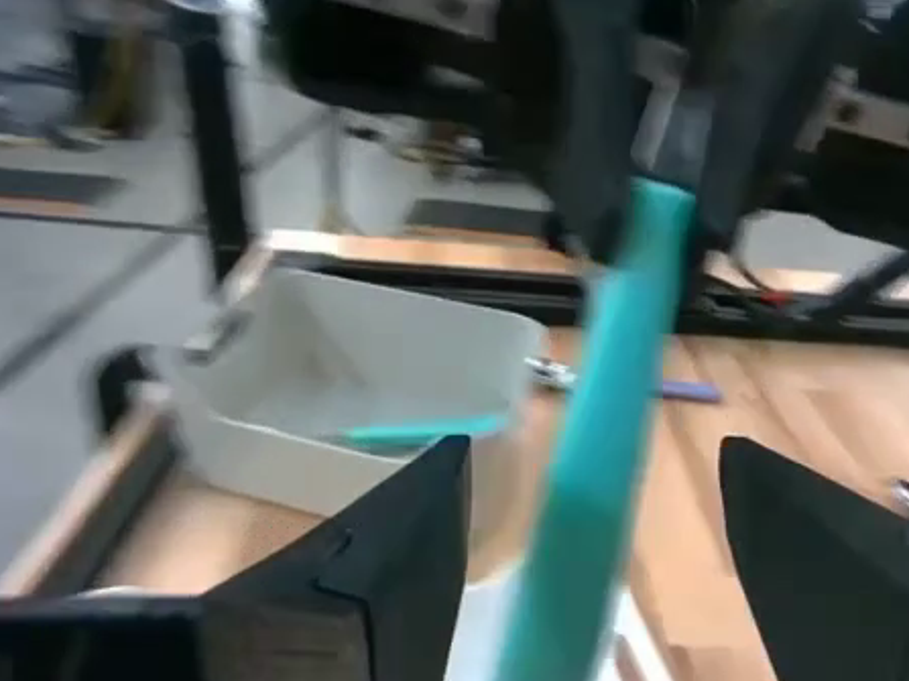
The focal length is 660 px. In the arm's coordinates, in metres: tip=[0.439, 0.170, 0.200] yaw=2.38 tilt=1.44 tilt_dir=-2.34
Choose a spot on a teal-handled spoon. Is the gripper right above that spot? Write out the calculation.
Teal-handled spoon: pixel (594, 411)
Where the gripper would land: (599, 462)
Gap right in the picture ≈ -0.001 m
Gap up in the picture ≈ 0.004 m
Picture right, in the arm's axes = (cos(yaw), sin(yaw)) = (cos(2.38), sin(2.38)) = (-0.724, 0.690)
Picture up, in the arm's axes = (-sin(yaw), cos(yaw)) = (-0.690, -0.724)
Move = gap right * picture right + gap up * picture up = -0.001 * (-0.724, 0.690) + 0.004 * (-0.690, -0.724) = (-0.002, -0.004) m
Target = tip + move = (0.439, 0.170) + (-0.002, -0.004) = (0.437, 0.166) m
Length of the move = sqrt((-0.002)^2 + (-0.004)^2) = 0.004 m
Lined up (within 0.02 m)? 0.004 < 0.02, so yes
